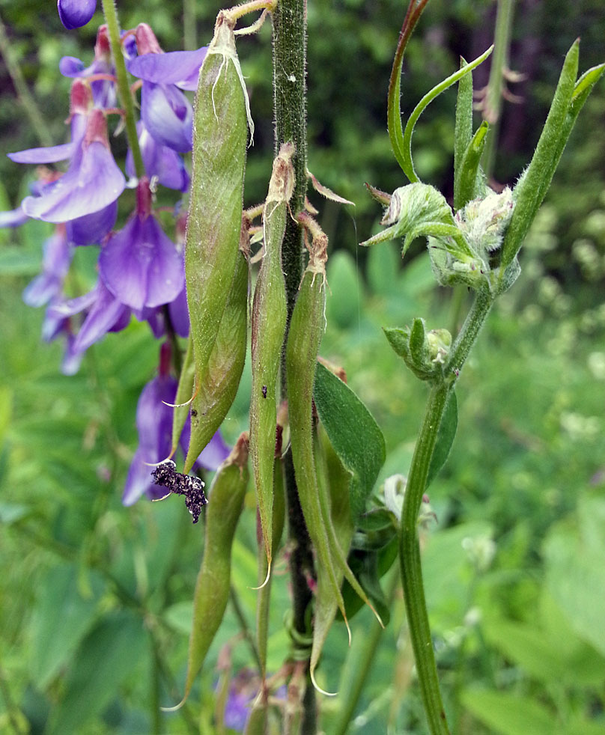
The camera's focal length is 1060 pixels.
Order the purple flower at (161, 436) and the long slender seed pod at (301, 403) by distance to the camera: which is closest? Pretty sure it's the long slender seed pod.
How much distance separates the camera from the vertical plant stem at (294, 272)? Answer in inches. About 3.3 inches from the camera.
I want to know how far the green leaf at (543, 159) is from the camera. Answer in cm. Roughly 7.5 centimeters.
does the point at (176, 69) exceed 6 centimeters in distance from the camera Yes
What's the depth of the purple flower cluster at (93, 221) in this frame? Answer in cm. Approximately 9.8 centimeters.
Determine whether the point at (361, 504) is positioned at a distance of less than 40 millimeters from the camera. No
